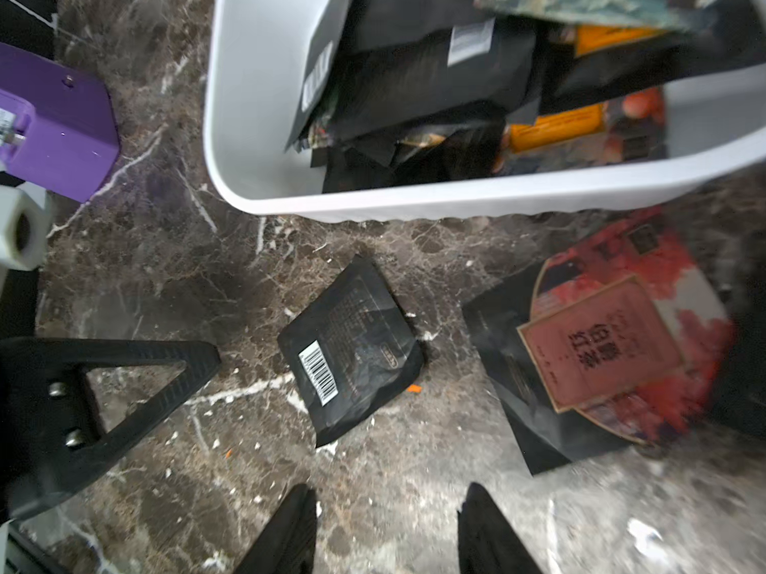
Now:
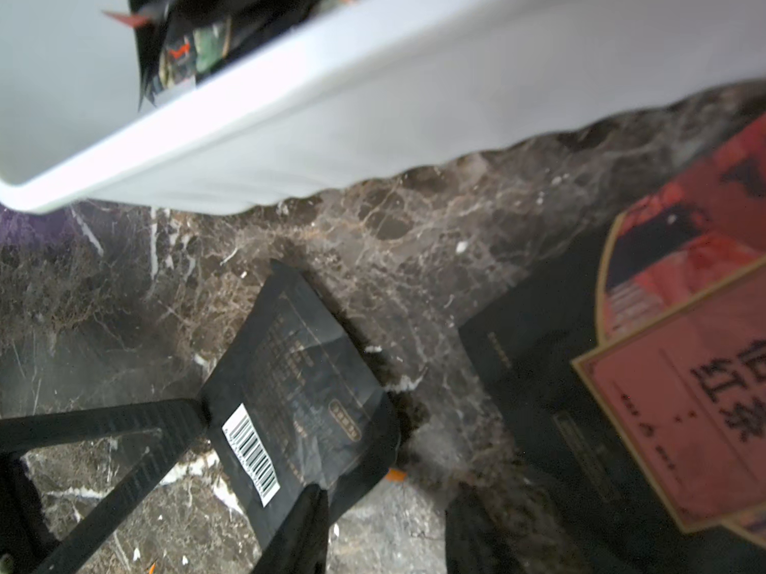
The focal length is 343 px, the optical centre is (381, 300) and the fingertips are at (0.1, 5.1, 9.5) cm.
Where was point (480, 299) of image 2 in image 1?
[476, 293]
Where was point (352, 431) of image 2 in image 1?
[392, 361]
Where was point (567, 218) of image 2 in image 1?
[525, 256]
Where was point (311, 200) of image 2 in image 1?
[383, 222]
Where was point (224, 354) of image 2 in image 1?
[306, 309]
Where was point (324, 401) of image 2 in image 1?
[377, 343]
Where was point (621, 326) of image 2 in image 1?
[541, 312]
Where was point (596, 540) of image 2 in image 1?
[518, 419]
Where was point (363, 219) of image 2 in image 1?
[414, 238]
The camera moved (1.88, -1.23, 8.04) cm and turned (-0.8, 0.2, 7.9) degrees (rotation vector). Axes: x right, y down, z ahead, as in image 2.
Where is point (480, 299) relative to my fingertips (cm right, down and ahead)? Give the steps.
Same point in image 1: (476, 293)
Lens distortion: small, but non-square pixels can throw off triangulation
Depth ~ 9.5 cm
Right of the camera = (x - centre x) * depth / focal length = (480 - 381) * 9.5 / 343 = 2.7 cm
Down from the camera = (y - centre y) * depth / focal length = (299 - 300) * 9.5 / 343 = 0.0 cm
Offset = (right, down, depth) - fingertips = (2.7, 0.0, 9.5) - (0.1, 5.1, 9.5) = (2.6, -5.1, 0.0) cm
Between the fingers? no
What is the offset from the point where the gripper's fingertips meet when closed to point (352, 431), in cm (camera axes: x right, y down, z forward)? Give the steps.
Same point in image 1: (392, 361)
Lens distortion: small
Without the rotation = (392, 361) rotated by (0.8, -0.2, -7.9) degrees = (399, 354)
Shift in y = 354 - 431 = -77 px
Pixels from centre = 354 - 300 = 54 px
Depth = (focal length * move down - pixels from centre * move ahead) / shift = (343 * (-1.23) - 54 * 8.04) / (-77) = (-421.89 - 434.16) / (-77) = -856.05 / (-77) = 11.1 cm
Right of the camera ~ -0.9 cm
Down from the camera ~ 4.0 cm
Offset = (right, down, depth) - fingertips = (-0.9, 4.0, 11.1) - (0.1, 5.1, 9.5) = (-1.0, -1.1, 1.6) cm
Between the fingers? no
